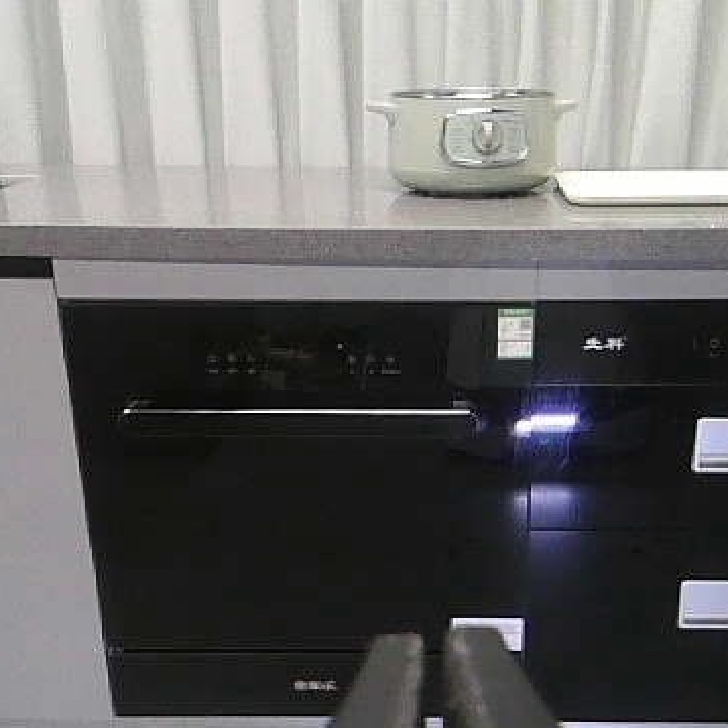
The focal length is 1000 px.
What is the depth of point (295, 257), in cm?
120.4
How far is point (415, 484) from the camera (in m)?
1.318
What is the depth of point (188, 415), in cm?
126.2
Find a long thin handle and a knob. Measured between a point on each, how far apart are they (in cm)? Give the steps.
Long thin handle: pixel (456, 421), depth ≈ 124.8 cm
Knob: pixel (487, 133), depth ≈ 134.3 cm
Gap in the image plane ≈ 38.9 cm
Depth gap = 134.3 - 124.8 = 9.5 cm
Distance = √(gap in the image plane² + depth gap²) = √(38.9² + 9.5²) = 40.0 cm
